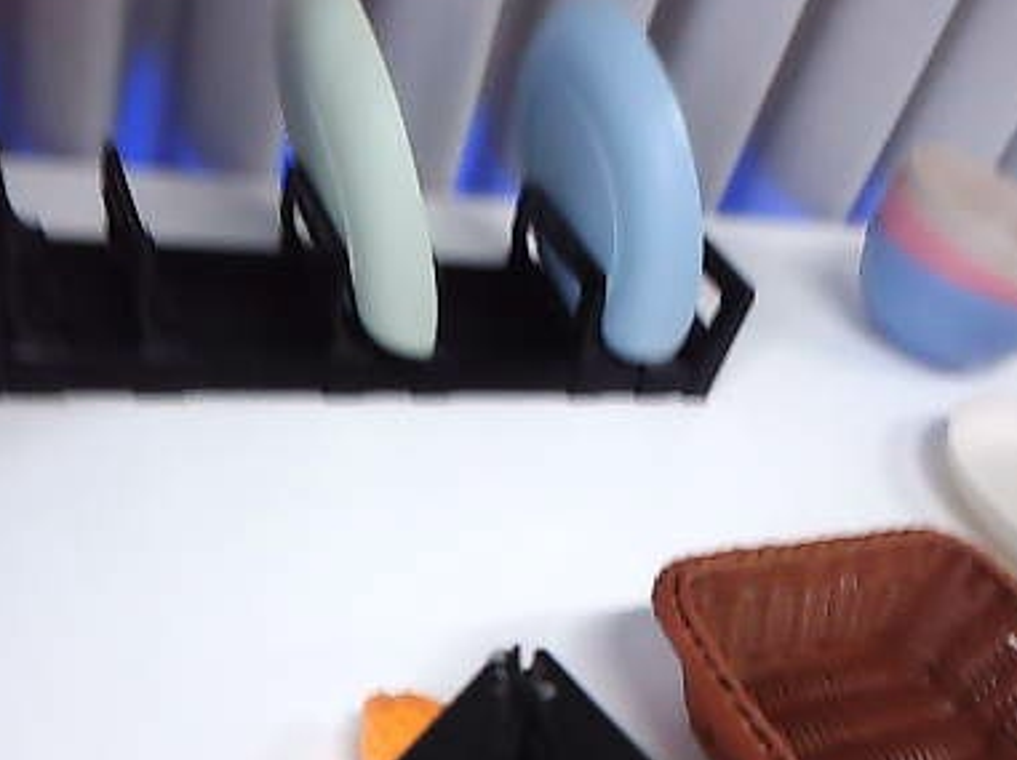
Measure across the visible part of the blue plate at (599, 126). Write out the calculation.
Real size ≈ 18.5 cm
Opposite edges: (558, 11), (672, 353)
Size in the image = √((672 − 558)² + (353 − 11)²) = 360 px
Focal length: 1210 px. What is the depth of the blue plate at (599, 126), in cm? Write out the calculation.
Distance from the camera = focal length × real size ÷ size in the image = 1210 × 18.5 ÷ 360 = 62.2 cm
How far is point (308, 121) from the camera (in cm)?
54.8
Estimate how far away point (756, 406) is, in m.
0.733
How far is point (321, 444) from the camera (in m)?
0.583
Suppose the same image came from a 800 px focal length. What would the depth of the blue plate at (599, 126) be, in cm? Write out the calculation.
Distance from the camera = focal length × real size ÷ size in the image = 800 × 18.5 ÷ 360 = 41.1 cm
